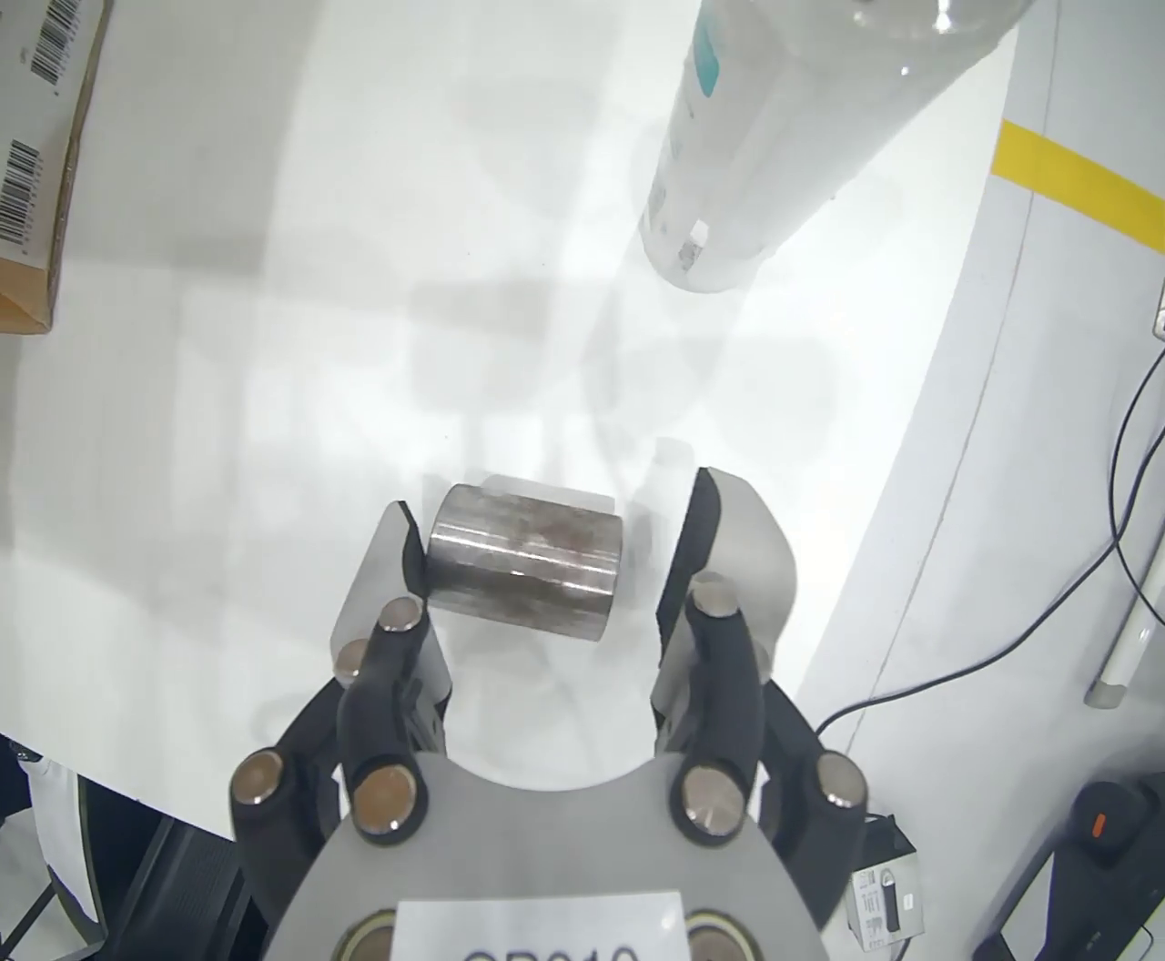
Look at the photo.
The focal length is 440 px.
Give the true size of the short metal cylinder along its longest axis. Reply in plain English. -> I'd guess 49 mm.
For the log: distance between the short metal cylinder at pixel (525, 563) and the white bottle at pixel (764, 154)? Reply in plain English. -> Roughly 99 mm.
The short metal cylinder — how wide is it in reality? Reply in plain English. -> I'd estimate 34 mm.
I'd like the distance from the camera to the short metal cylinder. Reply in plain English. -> About 113 mm.
